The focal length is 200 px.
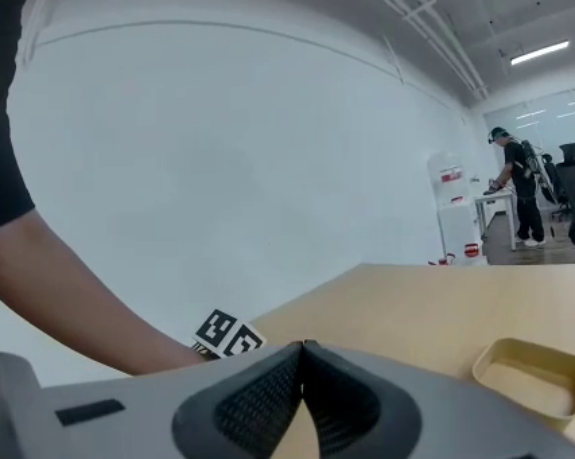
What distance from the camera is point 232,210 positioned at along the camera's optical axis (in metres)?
0.725

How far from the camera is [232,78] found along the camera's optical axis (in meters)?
0.771

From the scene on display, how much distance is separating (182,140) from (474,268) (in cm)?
109.1

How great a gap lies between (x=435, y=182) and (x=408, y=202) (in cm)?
51.0

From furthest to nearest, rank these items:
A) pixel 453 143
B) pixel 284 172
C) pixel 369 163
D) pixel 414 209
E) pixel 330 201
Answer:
pixel 453 143
pixel 414 209
pixel 369 163
pixel 330 201
pixel 284 172

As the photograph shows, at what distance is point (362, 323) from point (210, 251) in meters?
0.526

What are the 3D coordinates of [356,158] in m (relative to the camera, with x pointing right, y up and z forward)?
(0.374, 0.400, 1.062)

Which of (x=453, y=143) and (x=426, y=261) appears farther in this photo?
(x=453, y=143)

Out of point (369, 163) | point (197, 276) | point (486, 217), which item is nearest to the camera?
point (197, 276)

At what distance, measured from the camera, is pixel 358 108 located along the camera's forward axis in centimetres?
113.7

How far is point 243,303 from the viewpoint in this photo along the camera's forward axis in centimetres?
70.0

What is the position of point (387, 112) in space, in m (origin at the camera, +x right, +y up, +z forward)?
(0.716, 0.879, 1.296)

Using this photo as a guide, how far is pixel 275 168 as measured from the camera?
823 millimetres

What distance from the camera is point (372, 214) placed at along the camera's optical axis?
42.26 inches

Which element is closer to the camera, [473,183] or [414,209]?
[414,209]

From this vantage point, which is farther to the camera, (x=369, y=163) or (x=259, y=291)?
(x=369, y=163)

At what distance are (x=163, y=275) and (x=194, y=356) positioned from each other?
0.445 meters

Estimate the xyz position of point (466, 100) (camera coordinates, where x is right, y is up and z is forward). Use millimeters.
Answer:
(3733, 2870, 3033)

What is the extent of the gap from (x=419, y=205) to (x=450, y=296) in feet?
3.765

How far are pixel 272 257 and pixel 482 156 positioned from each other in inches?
189.60

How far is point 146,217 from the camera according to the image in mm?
591

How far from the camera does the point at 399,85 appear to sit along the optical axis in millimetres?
1479

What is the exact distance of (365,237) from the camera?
102.6 centimetres
